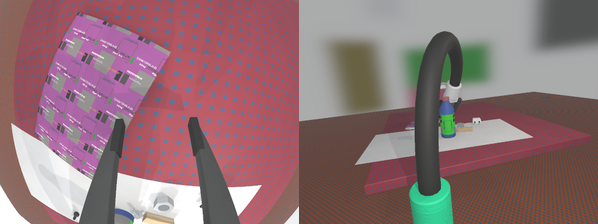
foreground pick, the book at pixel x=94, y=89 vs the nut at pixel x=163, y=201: the book
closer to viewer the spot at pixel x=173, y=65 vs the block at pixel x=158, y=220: the spot at pixel x=173, y=65
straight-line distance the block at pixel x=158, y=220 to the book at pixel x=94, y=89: 10.4 in
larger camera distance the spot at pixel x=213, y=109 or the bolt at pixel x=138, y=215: the bolt at pixel x=138, y=215
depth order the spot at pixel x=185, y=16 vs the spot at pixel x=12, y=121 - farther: the spot at pixel x=12, y=121
